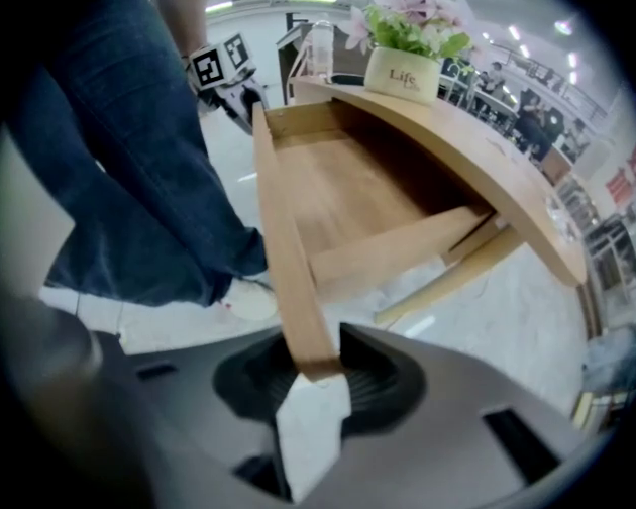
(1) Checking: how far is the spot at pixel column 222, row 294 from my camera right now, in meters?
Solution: 0.42
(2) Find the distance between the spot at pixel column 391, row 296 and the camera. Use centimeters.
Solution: 48
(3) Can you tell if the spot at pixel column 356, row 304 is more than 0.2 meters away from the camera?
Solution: yes
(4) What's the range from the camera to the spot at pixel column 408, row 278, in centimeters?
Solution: 50
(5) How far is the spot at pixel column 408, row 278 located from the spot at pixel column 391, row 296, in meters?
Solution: 0.10
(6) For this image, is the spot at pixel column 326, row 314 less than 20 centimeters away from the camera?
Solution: no
